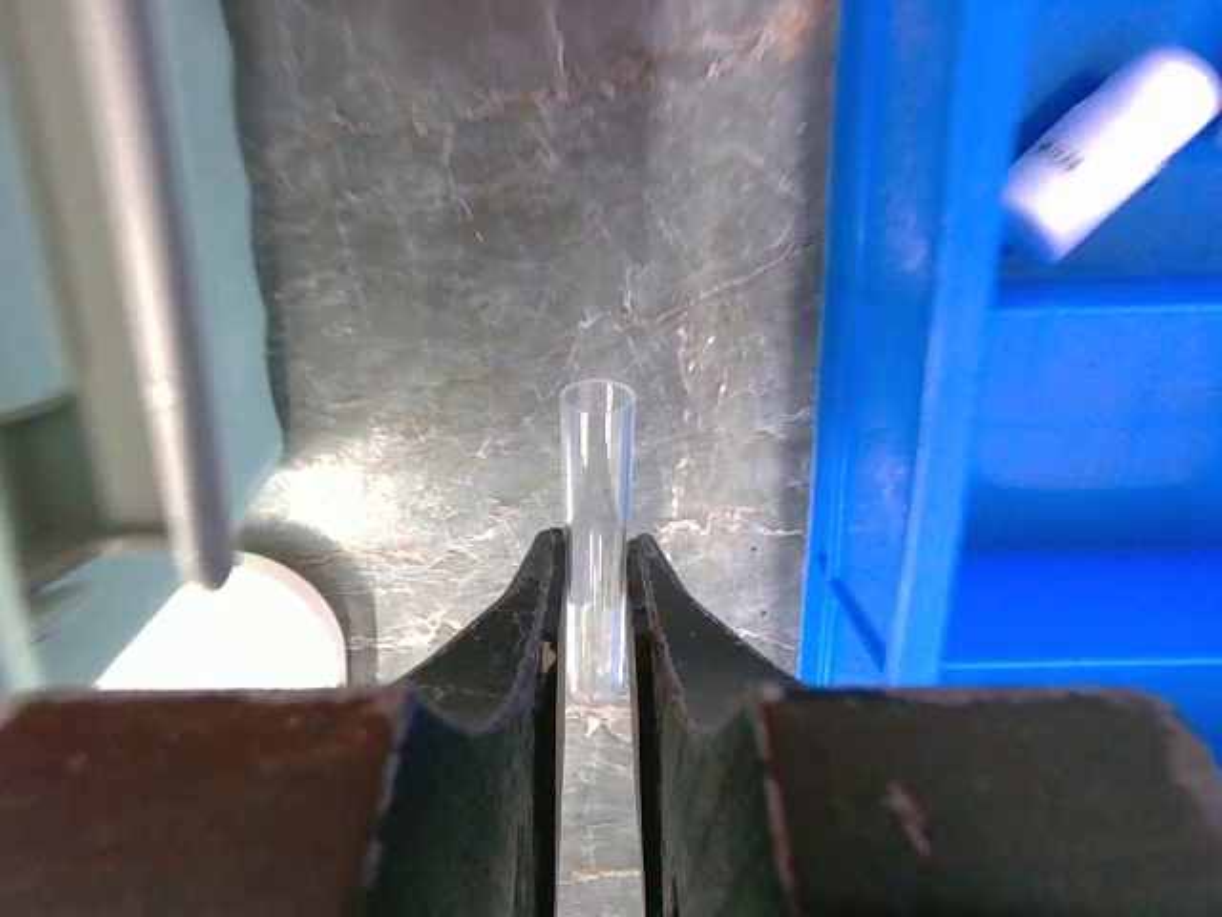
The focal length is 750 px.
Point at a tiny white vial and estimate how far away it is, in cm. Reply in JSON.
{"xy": [1117, 138], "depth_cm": 16.9}
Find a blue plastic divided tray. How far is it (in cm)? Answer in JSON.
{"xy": [1016, 520], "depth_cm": 22.7}
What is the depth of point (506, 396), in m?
0.219
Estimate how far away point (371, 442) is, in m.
0.224
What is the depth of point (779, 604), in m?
0.240
